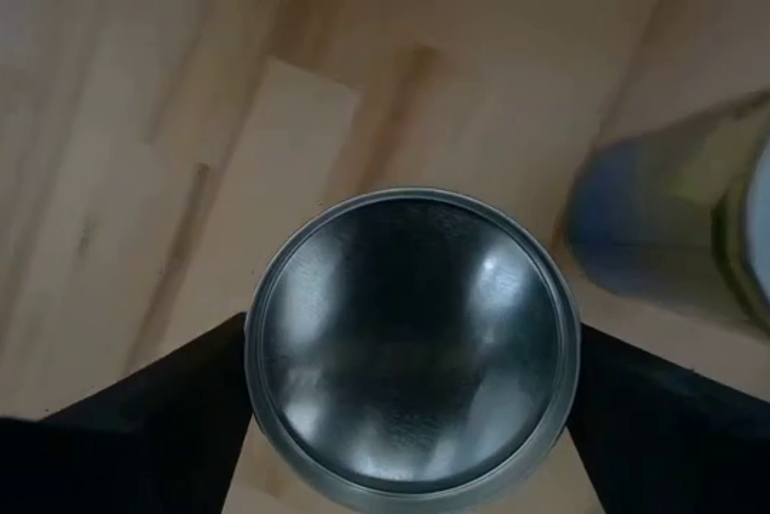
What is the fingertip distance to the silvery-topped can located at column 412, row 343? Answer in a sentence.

The silvery-topped can located at column 412, row 343 lies roughly 17 millimetres from the fingertips.

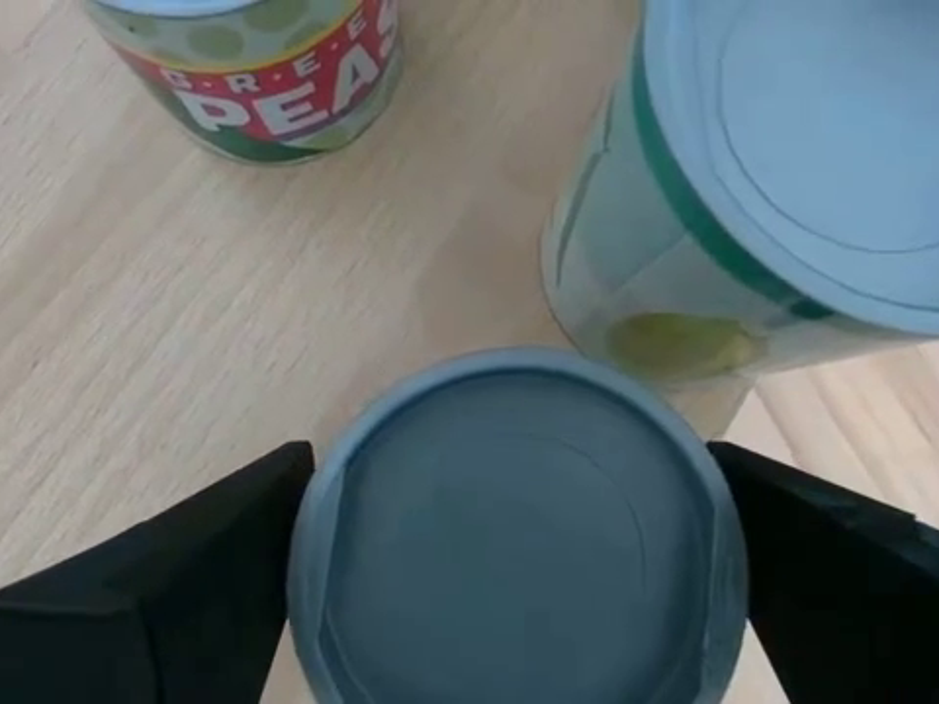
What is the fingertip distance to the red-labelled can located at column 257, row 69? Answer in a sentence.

The red-labelled can located at column 257, row 69 lies roughly 86 millimetres from the fingertips.

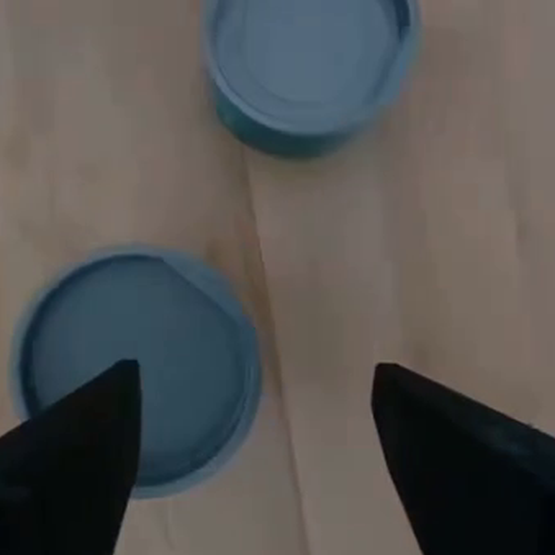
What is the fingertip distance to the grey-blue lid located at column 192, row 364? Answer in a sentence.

The grey-blue lid located at column 192, row 364 lies roughly 33 millimetres from the fingertips.

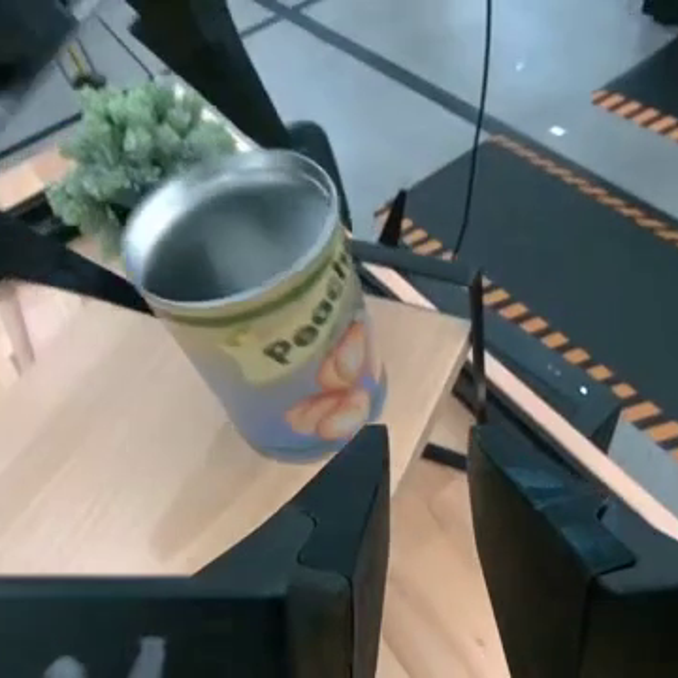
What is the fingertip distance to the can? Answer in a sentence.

The can lies roughly 79 millimetres from the fingertips.

